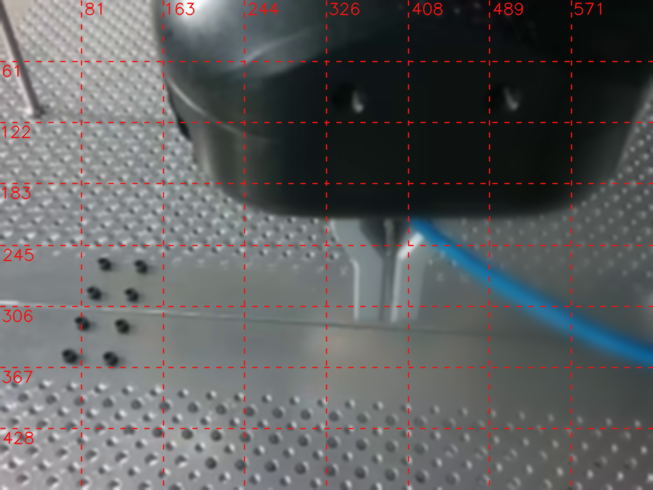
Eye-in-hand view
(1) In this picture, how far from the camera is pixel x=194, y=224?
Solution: 612 mm
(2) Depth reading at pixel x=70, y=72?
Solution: 761 mm
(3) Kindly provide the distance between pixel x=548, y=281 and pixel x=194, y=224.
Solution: 304 mm
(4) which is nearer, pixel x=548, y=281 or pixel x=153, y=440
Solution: pixel x=153, y=440
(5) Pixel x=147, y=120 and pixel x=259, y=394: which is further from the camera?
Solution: pixel x=147, y=120
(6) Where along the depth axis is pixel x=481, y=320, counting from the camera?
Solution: 544 mm
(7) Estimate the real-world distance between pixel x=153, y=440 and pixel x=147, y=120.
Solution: 353 mm
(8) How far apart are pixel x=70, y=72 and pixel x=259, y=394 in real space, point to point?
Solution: 453 mm
